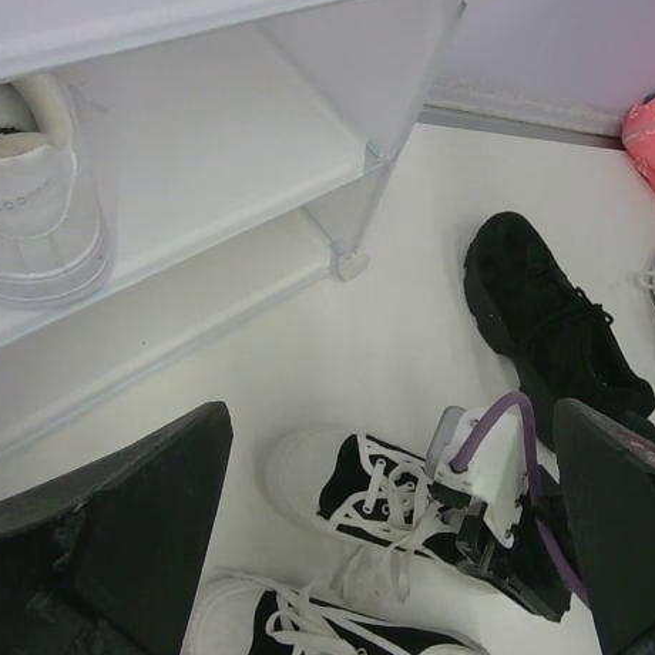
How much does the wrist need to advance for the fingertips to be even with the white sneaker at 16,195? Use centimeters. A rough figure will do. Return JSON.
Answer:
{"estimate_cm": 13}
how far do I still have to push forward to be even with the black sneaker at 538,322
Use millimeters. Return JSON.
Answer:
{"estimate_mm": 281}
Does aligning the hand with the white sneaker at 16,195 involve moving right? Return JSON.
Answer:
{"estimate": false}
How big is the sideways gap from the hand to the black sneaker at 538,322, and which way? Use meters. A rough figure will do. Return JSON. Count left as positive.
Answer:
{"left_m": -0.14}
